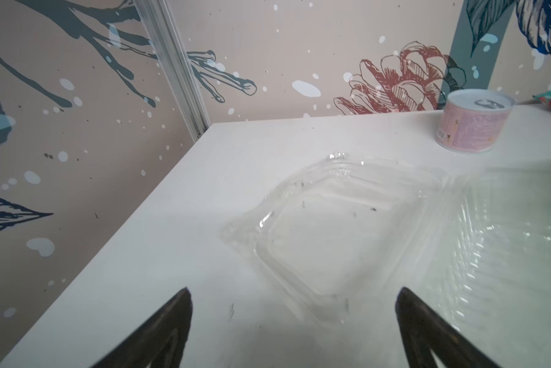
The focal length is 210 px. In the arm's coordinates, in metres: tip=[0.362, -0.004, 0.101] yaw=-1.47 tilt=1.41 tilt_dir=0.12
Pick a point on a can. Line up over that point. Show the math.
Can: pixel (476, 113)
Where the gripper would land: (305, 362)
Error right in the image ≈ 0.240 m
Error up in the image ≈ 0.221 m
Image right, in the arm's axes = (cos(yaw), sin(yaw)) = (cos(-1.47), sin(-1.47)) = (0.101, -0.995)
Image up, in the arm's axes = (-sin(yaw), cos(yaw)) = (0.995, 0.101)
Move = error right * image right + error up * image up = 0.240 * (0.101, -0.995) + 0.221 * (0.995, 0.101) = (0.244, -0.216) m
New position = tip + move = (0.362, -0.004) + (0.244, -0.216) = (0.606, -0.220) m
Distance to move = sqrt(0.244^2 + (-0.216)^2) = 0.326 m
Lined up to begin with (within 0.02 m)? 0.326 >= 0.02, so no
